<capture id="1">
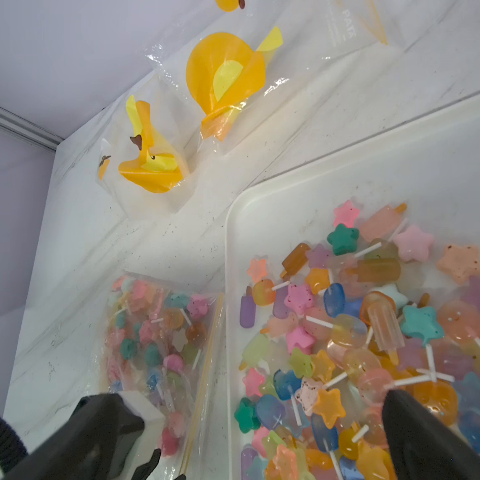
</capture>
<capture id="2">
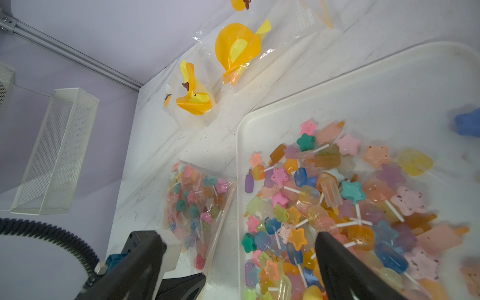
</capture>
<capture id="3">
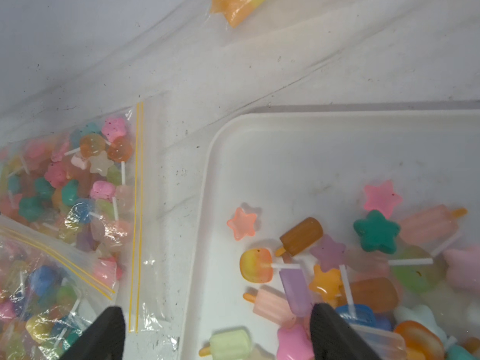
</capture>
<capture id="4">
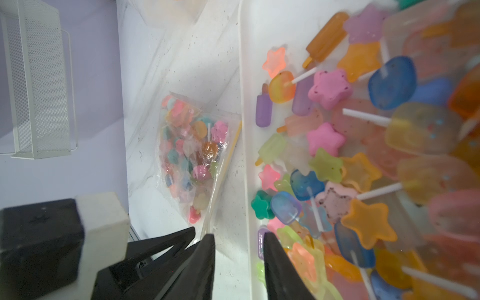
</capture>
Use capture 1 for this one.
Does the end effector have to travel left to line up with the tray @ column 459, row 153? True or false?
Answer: False
